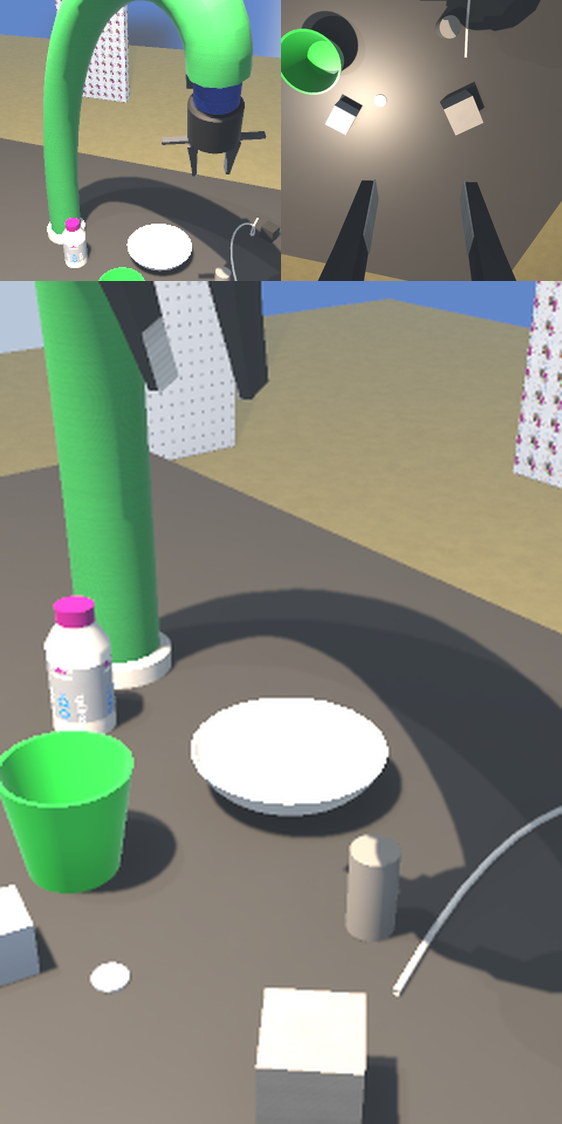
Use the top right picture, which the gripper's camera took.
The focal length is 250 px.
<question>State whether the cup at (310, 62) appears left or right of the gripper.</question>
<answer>Left.</answer>
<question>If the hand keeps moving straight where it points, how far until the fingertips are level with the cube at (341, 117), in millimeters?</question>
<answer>About 259 mm.</answer>
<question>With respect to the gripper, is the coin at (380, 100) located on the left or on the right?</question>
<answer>Left.</answer>
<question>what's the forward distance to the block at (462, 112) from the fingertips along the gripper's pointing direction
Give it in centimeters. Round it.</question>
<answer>About 26 cm.</answer>
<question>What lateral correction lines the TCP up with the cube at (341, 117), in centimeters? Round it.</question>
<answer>Left: 13 cm.</answer>
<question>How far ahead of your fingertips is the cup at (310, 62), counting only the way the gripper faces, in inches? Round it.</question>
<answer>About 12 in.</answer>
